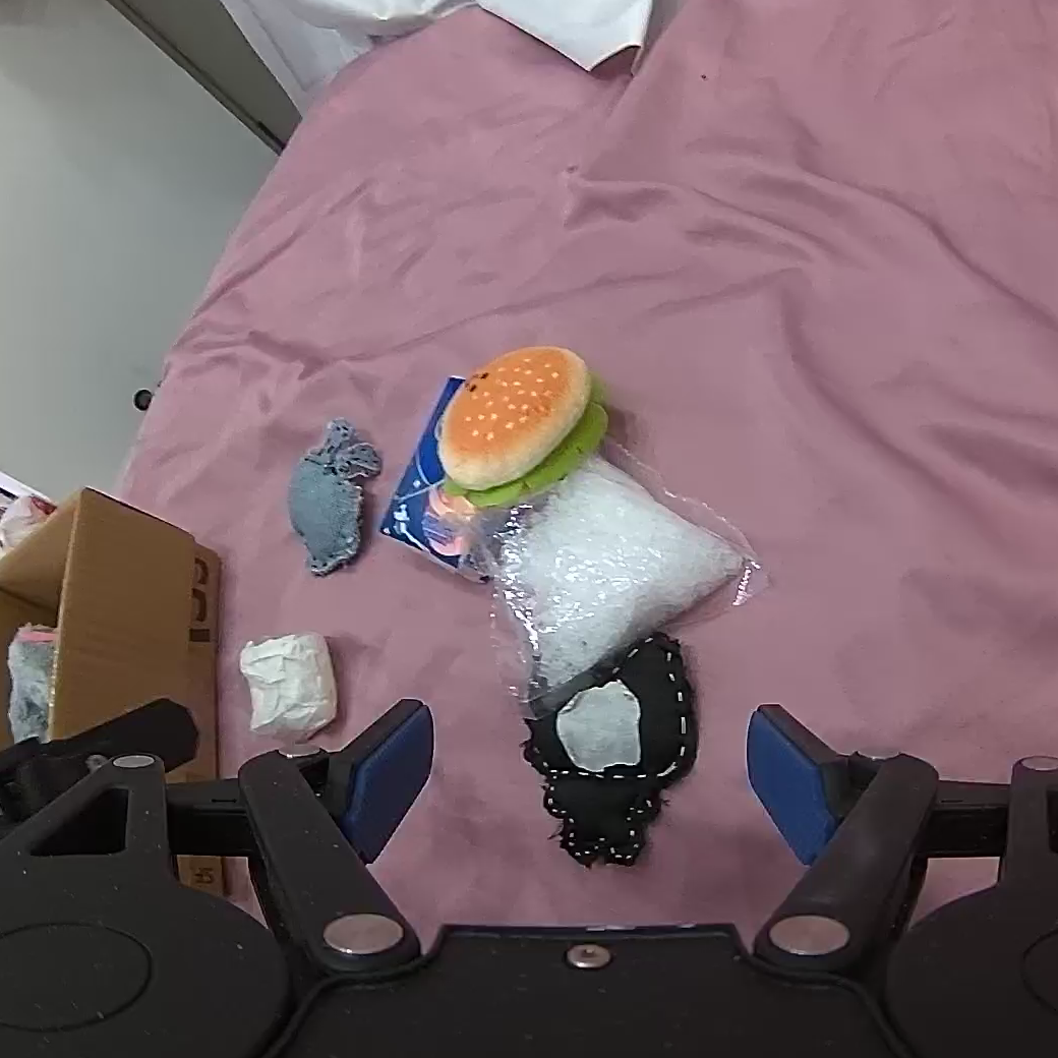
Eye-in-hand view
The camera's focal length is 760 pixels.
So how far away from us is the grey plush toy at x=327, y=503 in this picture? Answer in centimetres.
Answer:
about 32.6 cm
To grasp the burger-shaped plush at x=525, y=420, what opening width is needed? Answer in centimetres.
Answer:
about 5.7 cm
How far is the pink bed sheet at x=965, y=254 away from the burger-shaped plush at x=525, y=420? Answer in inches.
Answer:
about 6.5 in
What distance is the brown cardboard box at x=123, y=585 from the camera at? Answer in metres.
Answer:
about 0.322 m
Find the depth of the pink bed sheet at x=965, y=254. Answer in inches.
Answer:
about 9.1 in
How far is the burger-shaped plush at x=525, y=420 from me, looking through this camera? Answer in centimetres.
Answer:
about 24.0 cm
